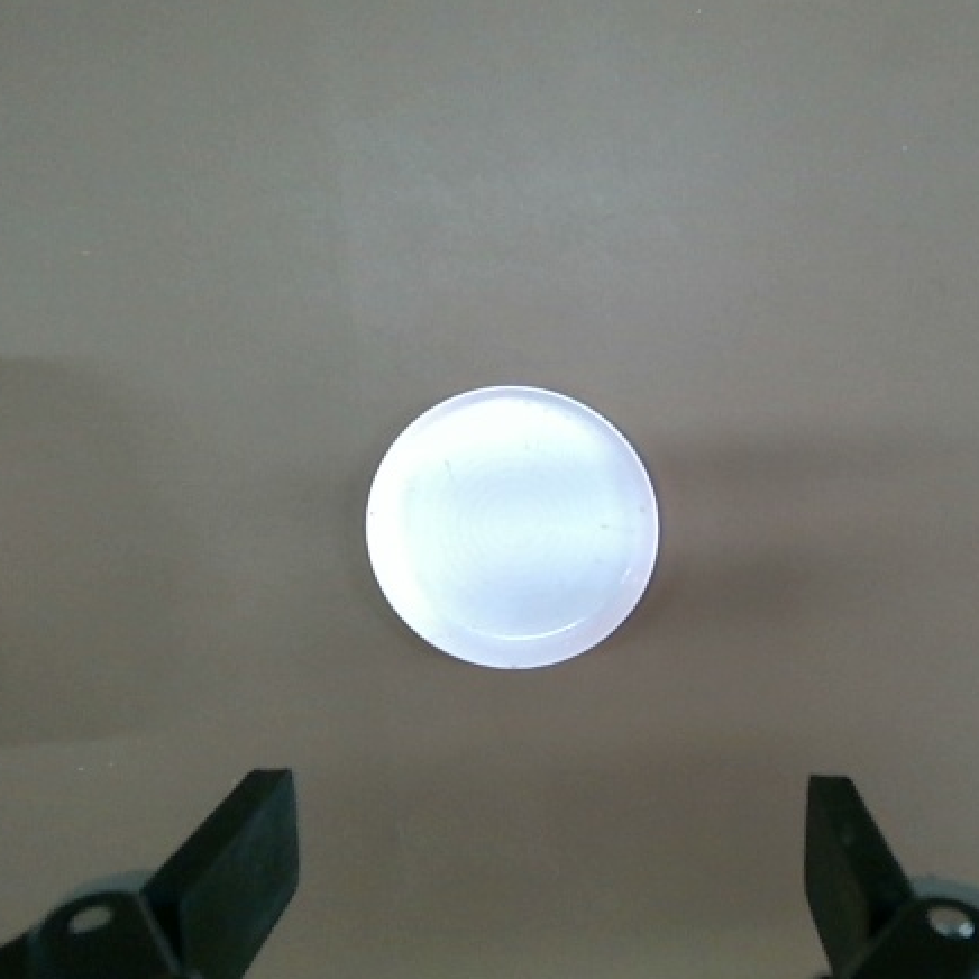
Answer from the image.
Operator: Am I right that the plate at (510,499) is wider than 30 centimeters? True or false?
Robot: false
